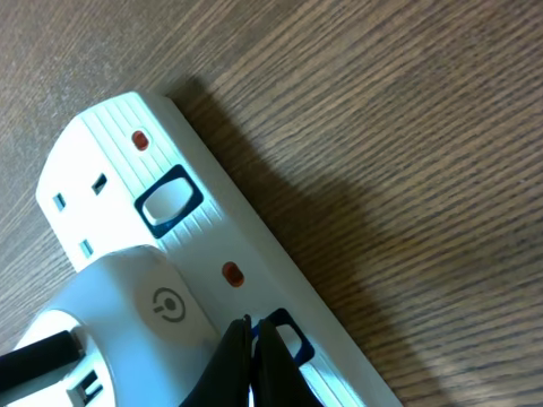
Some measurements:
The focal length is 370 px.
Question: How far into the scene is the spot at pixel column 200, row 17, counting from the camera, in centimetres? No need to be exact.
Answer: The depth is 13 centimetres.

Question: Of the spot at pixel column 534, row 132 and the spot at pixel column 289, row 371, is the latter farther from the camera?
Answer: No

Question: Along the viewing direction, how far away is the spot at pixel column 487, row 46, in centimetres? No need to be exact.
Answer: Close to 9 centimetres.

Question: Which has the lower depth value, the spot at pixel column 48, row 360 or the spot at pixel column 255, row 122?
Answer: The spot at pixel column 48, row 360, by the look of it.

